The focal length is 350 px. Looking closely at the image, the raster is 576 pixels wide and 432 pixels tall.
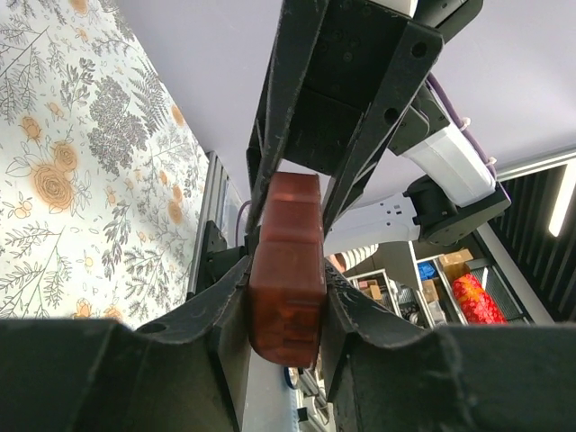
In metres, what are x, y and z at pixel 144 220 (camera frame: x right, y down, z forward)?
(-0.187, 0.001, 0.452)

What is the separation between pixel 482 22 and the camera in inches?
25.03

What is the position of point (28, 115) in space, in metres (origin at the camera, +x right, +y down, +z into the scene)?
(-0.239, -0.095, 0.318)

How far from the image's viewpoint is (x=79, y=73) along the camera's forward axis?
40.6 centimetres

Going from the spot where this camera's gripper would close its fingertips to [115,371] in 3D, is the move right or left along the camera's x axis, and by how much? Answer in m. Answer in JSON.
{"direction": "left", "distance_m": 0.017}

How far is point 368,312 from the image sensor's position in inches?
3.42

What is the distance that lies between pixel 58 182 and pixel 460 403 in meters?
0.383

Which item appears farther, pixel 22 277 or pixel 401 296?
pixel 401 296

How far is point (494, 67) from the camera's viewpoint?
2.292 ft

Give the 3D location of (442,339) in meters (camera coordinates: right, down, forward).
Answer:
(0.016, 0.013, 0.037)

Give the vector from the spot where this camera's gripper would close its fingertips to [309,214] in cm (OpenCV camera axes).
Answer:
(1.0, -2.1, -1.0)

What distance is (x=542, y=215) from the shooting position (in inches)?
137.62

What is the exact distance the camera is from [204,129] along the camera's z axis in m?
0.754

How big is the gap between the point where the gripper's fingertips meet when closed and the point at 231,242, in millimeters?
601

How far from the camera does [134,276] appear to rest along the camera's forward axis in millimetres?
401

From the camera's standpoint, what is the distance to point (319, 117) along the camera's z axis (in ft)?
0.673

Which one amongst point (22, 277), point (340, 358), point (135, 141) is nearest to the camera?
point (340, 358)

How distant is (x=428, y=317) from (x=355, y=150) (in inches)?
165.39

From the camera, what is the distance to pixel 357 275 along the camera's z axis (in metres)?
4.307

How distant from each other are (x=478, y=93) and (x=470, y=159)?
0.445 metres

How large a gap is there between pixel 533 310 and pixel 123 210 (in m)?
4.535

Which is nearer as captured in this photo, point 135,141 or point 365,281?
point 135,141

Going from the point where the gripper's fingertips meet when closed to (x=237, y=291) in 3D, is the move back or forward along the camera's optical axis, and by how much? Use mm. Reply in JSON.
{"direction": "back", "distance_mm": 46}

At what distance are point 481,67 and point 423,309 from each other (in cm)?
373.1

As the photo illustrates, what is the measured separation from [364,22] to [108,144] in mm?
358

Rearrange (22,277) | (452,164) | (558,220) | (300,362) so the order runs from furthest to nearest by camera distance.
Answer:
(558,220) > (452,164) > (22,277) > (300,362)

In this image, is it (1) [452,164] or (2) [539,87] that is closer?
(1) [452,164]
